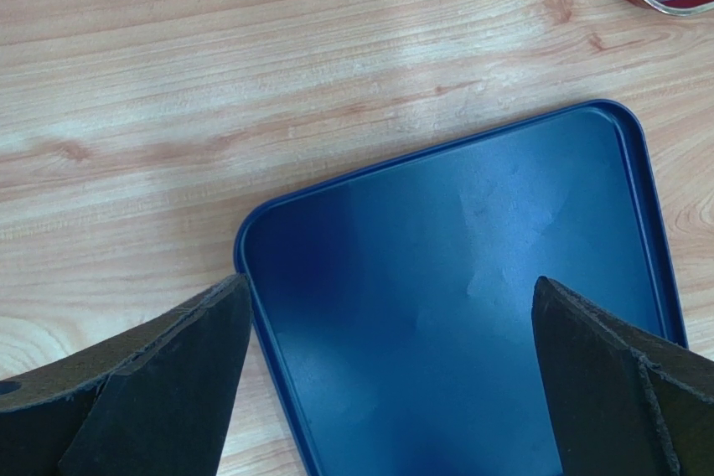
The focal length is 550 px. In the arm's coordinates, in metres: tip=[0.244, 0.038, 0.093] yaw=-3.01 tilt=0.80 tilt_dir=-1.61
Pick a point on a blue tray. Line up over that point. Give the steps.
Blue tray: pixel (453, 346)
Going straight down, the gripper lands at: (358, 250)
Offset right in the image ≈ 0.044 m
Offset up in the image ≈ -0.045 m
Image right, in the arm's axes = (cos(yaw), sin(yaw)) = (cos(-3.01), sin(-3.01)) = (-0.991, -0.131)
Image up, in the arm's axes = (-sin(yaw), cos(yaw)) = (0.131, -0.991)
Move = offset right * image right + offset up * image up = 0.044 * (-0.991, -0.131) + (-0.045) * (0.131, -0.991) = (-0.049, 0.039) m
Target = tip + move = (0.244, 0.038) + (-0.049, 0.039) = (0.195, 0.077) m
Distance to move = sqrt((-0.049)^2 + 0.039^2) = 0.063 m
Already lined up (within 0.02 m)? 0.063 >= 0.02, so no
